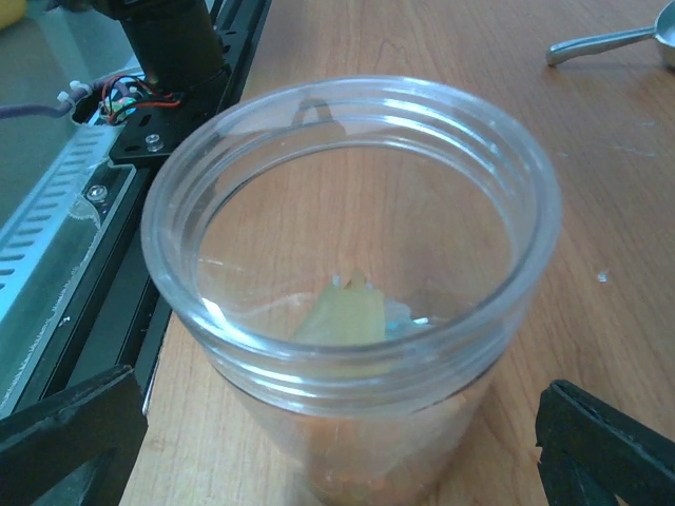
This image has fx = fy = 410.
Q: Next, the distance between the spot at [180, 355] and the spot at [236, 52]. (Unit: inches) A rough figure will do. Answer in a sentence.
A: The 3D distance between the spot at [180, 355] and the spot at [236, 52] comes to 11 inches.
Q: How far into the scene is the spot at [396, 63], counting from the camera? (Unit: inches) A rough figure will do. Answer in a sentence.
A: The estimated depth of the spot at [396, 63] from the camera is 13 inches.
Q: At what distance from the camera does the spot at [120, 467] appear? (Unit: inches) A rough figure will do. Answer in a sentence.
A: The spot at [120, 467] sits 3 inches from the camera.
